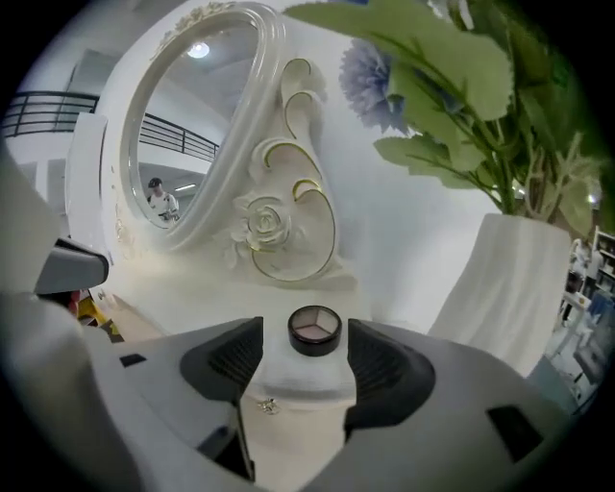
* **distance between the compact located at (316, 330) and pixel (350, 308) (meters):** 0.07
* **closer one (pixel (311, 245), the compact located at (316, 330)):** compact located at (316, 330)
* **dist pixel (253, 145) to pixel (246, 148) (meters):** 0.01
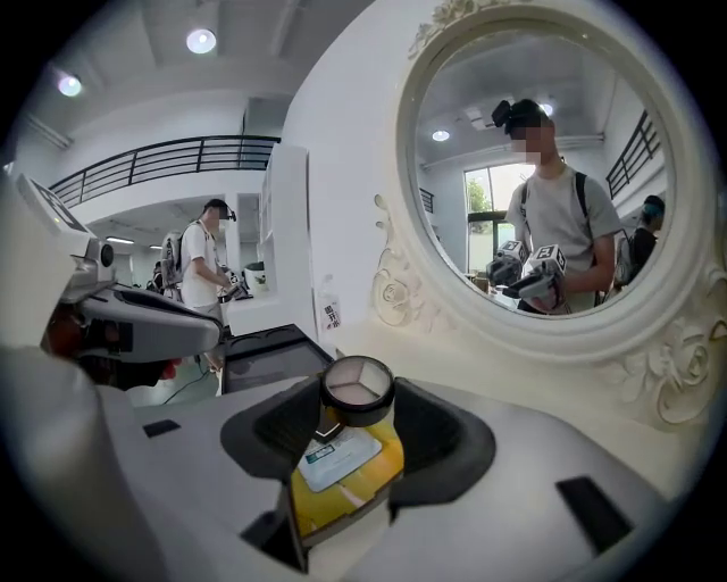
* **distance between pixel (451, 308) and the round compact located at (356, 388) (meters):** 0.23
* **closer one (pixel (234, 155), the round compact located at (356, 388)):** round compact located at (356, 388)
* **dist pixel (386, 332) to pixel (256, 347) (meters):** 0.31
